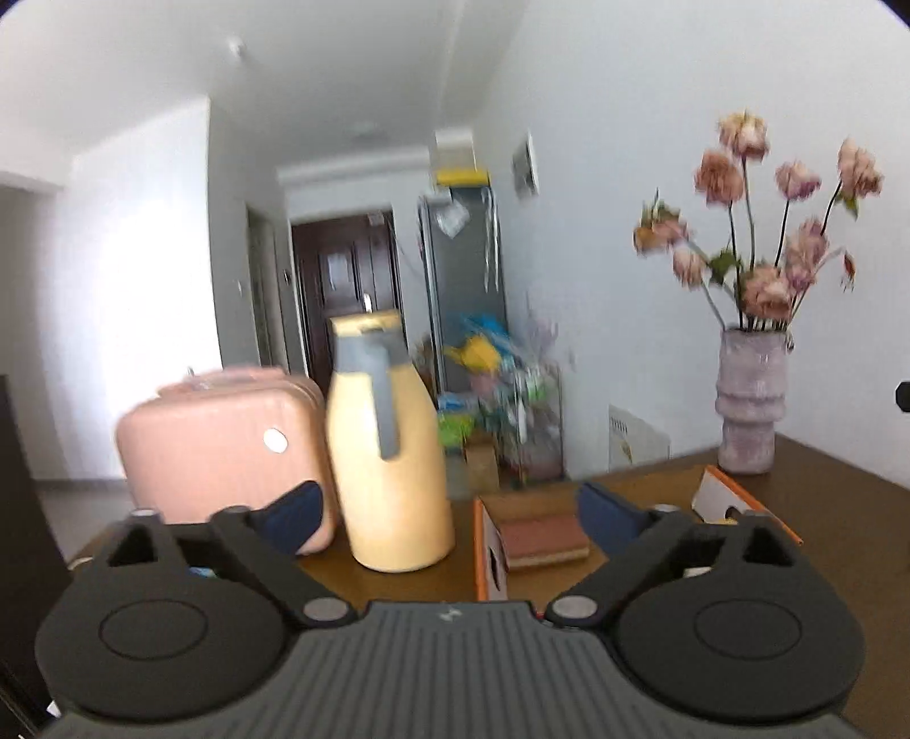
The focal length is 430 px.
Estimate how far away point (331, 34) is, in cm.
173.6
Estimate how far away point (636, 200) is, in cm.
117.6
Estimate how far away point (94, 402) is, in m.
2.317
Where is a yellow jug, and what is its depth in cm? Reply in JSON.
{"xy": [384, 442], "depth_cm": 43.2}
